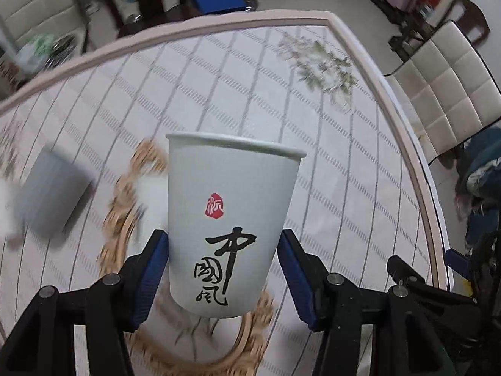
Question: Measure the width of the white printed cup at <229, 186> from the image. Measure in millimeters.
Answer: It measures about 54 mm.

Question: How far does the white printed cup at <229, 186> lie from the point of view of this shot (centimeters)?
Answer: It's 9.2 cm away.

